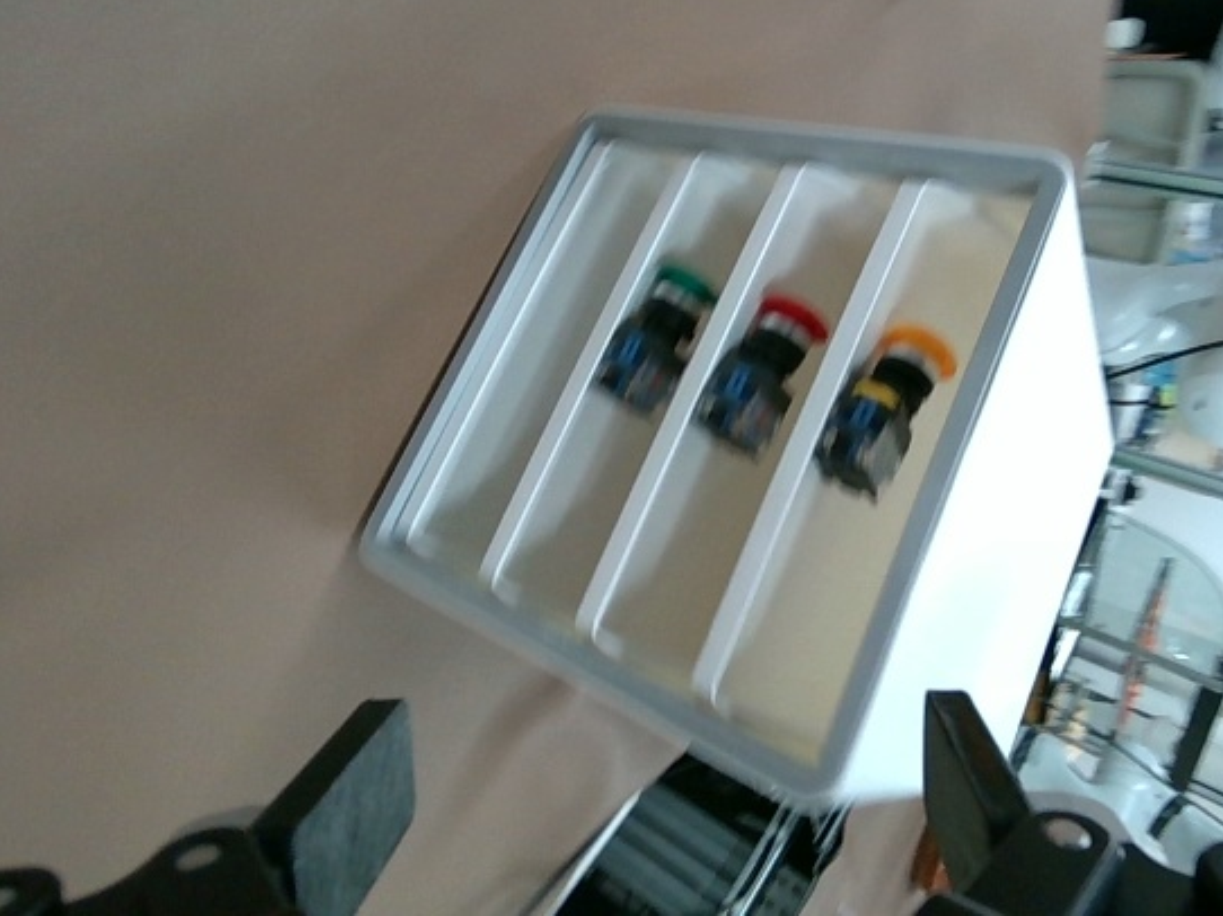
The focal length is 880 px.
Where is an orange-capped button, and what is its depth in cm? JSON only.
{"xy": [885, 407], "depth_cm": 39.0}
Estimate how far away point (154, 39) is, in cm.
33.3
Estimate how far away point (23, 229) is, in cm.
31.6
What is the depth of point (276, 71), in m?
0.37
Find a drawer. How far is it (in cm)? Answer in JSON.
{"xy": [991, 341], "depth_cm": 35.1}
